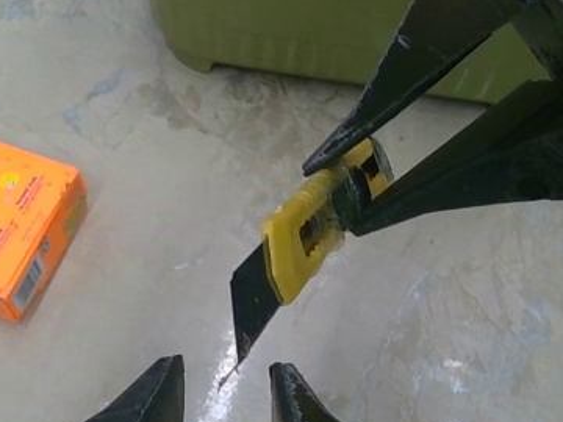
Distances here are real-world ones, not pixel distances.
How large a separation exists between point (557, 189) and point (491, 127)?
0.115 feet

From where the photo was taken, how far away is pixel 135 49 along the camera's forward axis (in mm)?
531

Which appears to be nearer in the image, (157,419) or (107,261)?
(157,419)

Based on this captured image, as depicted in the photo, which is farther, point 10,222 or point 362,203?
point 10,222

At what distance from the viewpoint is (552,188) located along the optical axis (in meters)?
0.151

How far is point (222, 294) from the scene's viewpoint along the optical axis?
414 mm

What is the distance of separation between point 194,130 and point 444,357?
255 mm

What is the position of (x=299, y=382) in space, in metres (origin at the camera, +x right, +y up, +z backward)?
(0.004, -0.036, -0.124)

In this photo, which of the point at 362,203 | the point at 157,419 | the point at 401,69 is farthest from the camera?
the point at 362,203

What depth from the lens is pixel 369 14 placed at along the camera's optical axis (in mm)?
436

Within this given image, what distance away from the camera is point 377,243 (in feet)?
1.464

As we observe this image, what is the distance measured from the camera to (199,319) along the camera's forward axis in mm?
403

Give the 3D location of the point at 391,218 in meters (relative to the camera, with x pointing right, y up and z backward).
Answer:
(0.036, -0.003, -0.200)

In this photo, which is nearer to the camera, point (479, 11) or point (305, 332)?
point (479, 11)

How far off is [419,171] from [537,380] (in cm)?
26.8

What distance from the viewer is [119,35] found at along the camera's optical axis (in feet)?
1.769

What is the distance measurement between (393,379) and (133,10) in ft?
1.278

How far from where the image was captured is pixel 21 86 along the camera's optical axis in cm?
50.0

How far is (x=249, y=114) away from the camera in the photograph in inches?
19.76

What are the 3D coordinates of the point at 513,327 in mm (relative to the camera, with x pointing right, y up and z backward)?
(160, -81, -419)

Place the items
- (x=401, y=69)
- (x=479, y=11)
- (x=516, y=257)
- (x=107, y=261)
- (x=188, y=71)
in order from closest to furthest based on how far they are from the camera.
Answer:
(x=479, y=11)
(x=401, y=69)
(x=107, y=261)
(x=516, y=257)
(x=188, y=71)

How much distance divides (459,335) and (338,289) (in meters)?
0.087

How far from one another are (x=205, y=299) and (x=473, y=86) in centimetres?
26.5
